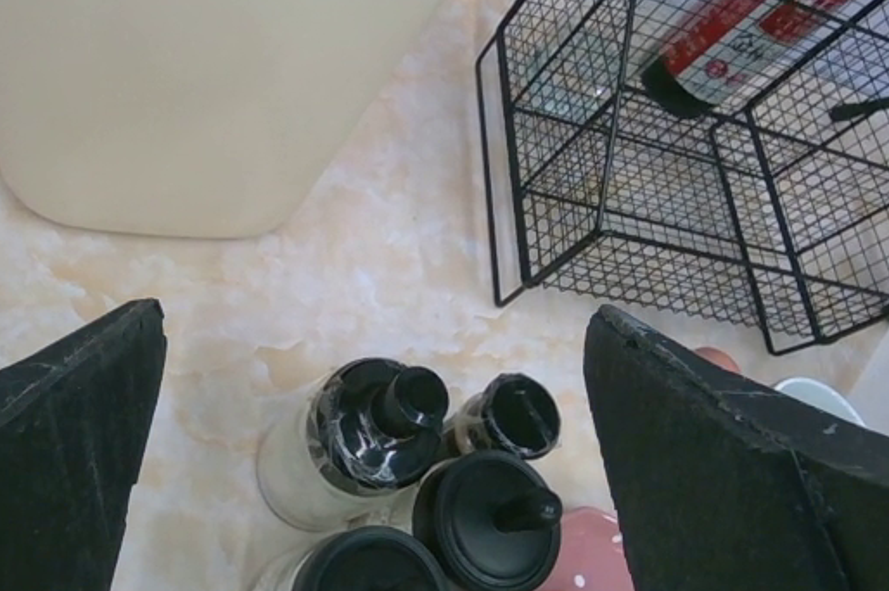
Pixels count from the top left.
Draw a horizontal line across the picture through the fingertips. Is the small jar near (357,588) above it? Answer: no
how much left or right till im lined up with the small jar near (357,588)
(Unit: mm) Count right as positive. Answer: -4
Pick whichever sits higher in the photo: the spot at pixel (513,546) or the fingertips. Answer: the fingertips
